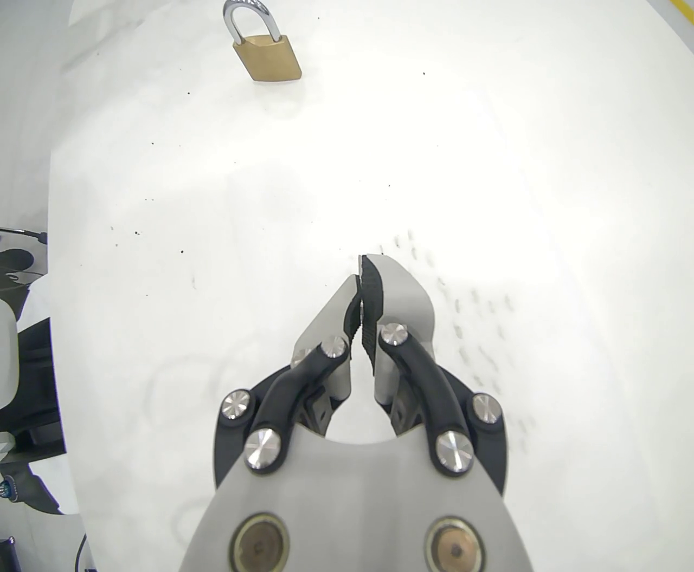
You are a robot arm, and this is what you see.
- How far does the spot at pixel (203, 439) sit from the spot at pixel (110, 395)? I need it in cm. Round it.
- The distance is about 9 cm.
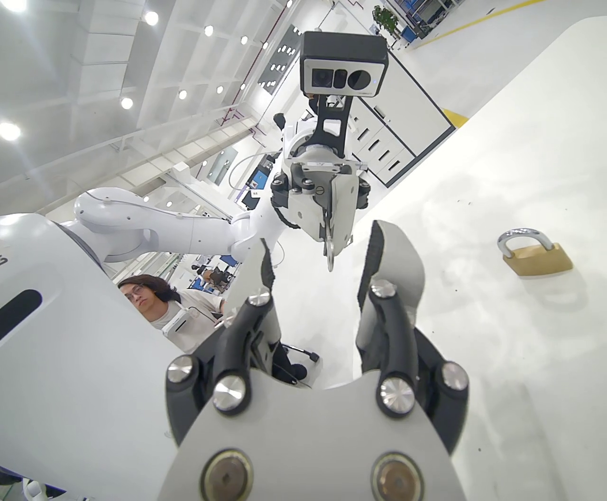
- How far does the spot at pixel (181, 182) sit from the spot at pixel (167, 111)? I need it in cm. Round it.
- The distance is about 132 cm.
